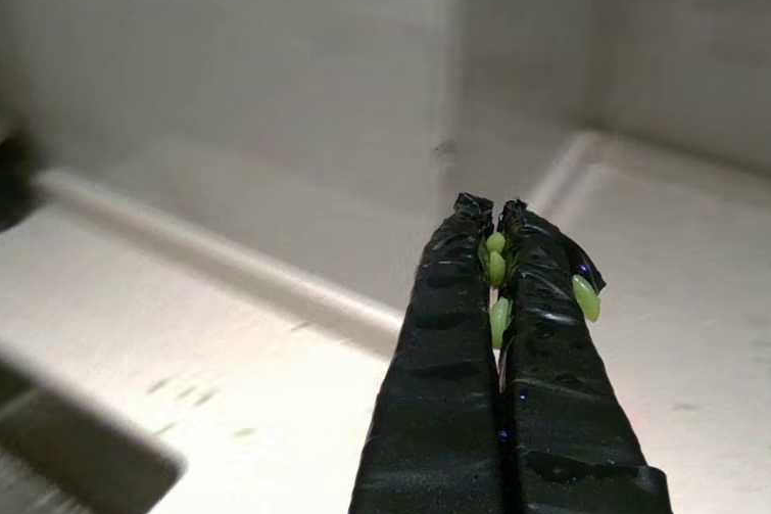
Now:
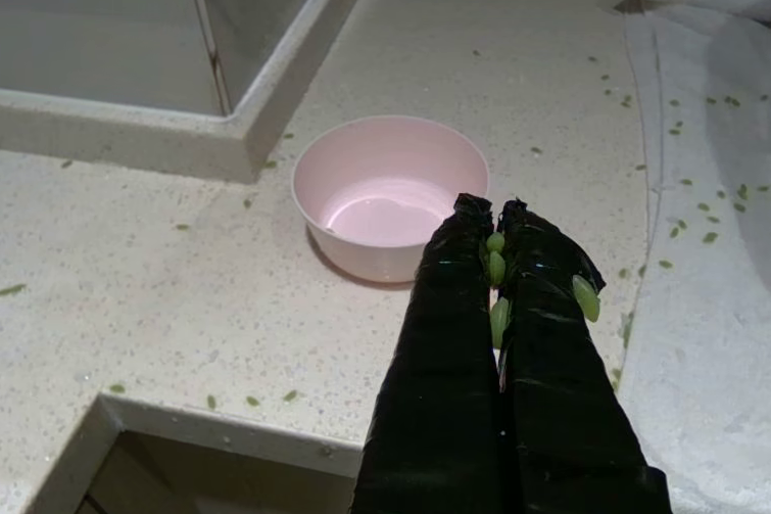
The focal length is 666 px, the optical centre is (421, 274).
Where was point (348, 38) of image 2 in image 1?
hidden
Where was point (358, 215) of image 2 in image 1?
hidden
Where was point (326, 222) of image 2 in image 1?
hidden
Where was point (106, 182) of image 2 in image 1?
[327, 352]
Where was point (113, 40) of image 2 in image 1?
[365, 258]
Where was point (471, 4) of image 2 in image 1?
[654, 240]
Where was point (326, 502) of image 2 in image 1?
out of view
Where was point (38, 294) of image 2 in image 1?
[263, 440]
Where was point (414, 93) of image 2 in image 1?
hidden
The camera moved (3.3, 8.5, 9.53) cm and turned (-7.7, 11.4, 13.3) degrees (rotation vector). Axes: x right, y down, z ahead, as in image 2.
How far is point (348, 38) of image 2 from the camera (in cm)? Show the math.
In image 1: hidden, so can't triangulate
Estimated depth ≈ 59.1 cm
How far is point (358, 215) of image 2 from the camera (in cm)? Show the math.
In image 1: hidden, so can't triangulate
Estimated depth ≈ 43.9 cm
